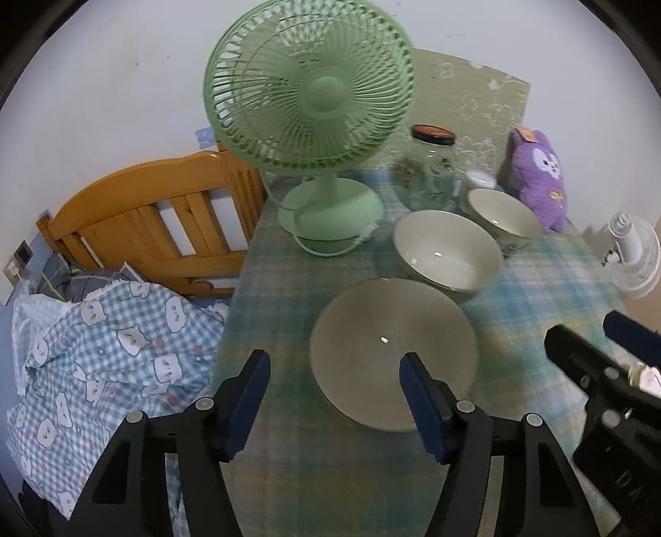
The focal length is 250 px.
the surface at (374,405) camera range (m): 0.158
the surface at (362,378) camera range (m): 0.182
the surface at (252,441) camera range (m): 0.189
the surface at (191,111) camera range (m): 0.342
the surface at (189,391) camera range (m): 0.432
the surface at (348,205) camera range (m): 0.375
